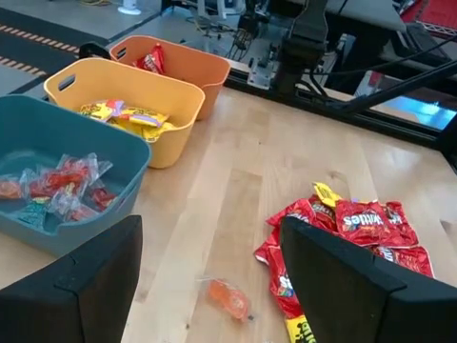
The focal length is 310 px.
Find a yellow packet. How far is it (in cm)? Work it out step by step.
Location: (329, 196)
Edge pixels: (313, 183), (335, 203)
Size in the image = sqrt((335 - 313)^2 + (203 - 183)^2) = 30 px
Real size: about 3.8 cm
Distance from the camera = focal length * real size / size in the image = 310 * 3.8 / 30 = 39.3 cm
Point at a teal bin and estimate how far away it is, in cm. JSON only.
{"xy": [13, 134], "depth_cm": 38.2}
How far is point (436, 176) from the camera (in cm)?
57.2
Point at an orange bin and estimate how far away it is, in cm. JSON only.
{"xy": [196, 67], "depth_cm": 61.7}
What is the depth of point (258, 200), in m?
0.428
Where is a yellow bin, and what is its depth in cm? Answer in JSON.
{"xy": [107, 80], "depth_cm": 49.8}
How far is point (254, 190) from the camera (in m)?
0.445
